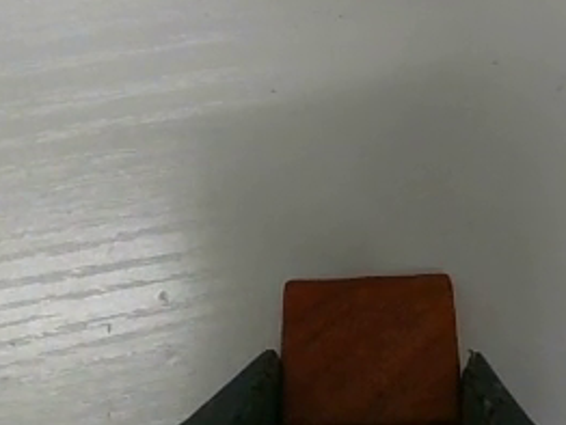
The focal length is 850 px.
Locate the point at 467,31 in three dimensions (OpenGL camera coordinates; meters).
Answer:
(0.031, 0.030, -0.142)

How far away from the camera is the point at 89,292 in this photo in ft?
0.493

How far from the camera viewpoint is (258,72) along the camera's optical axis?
0.476 ft

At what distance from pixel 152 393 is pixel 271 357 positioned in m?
0.023

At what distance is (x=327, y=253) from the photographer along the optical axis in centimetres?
14.7

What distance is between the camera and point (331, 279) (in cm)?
14.3

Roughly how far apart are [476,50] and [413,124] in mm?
16

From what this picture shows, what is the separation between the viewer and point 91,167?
5.83 inches

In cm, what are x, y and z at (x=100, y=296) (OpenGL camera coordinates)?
(-3.1, -1.5, -15.0)

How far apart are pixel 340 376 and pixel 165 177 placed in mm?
45

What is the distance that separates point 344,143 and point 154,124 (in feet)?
0.104

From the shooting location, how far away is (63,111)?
0.148m

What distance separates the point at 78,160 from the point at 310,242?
0.133ft

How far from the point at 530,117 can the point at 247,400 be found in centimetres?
6.8

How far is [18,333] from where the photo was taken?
152 millimetres

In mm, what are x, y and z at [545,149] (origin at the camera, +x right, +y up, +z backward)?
(45, 11, -143)

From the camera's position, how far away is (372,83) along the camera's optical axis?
144 mm

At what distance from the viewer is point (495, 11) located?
0.142m
